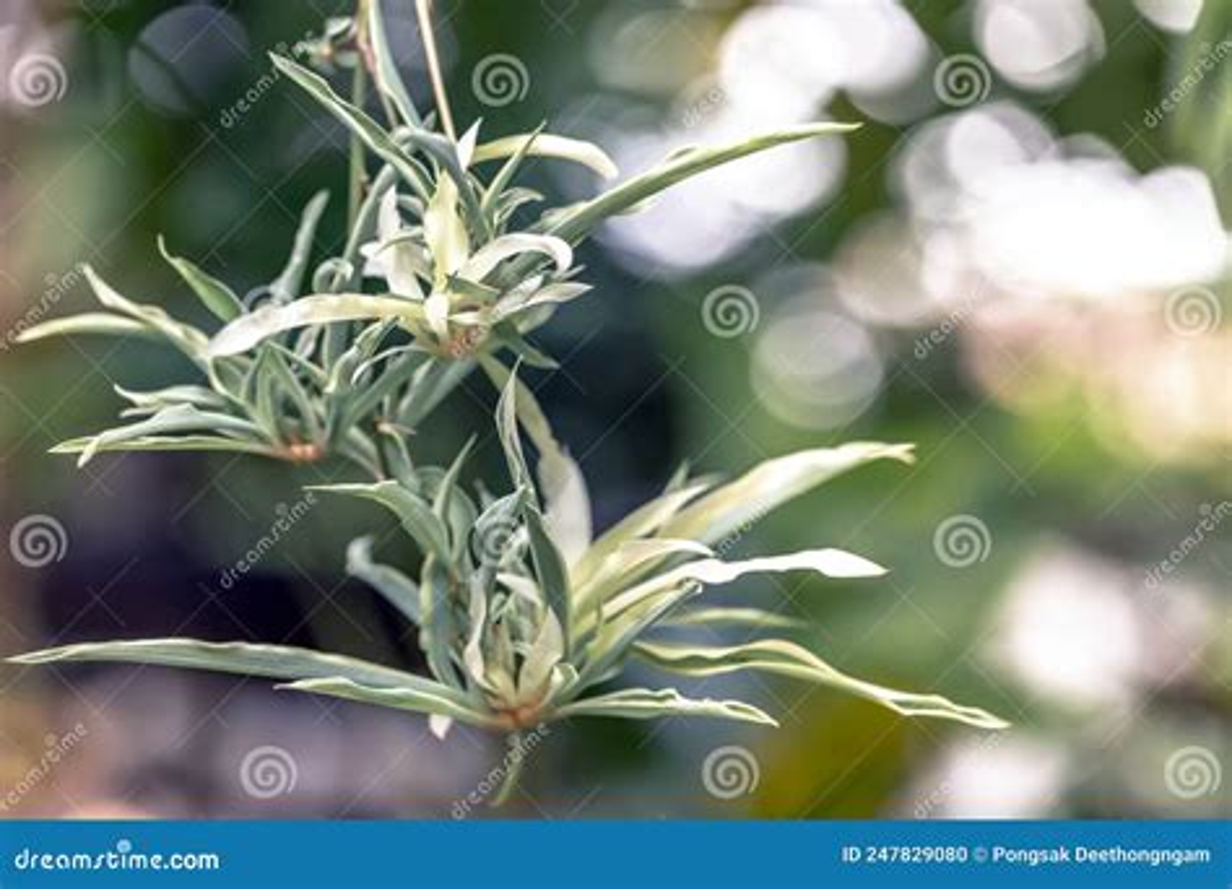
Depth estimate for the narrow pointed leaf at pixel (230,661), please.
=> approx. 42.7 centimeters
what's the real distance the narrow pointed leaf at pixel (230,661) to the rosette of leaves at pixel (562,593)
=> approx. 5.7 centimeters
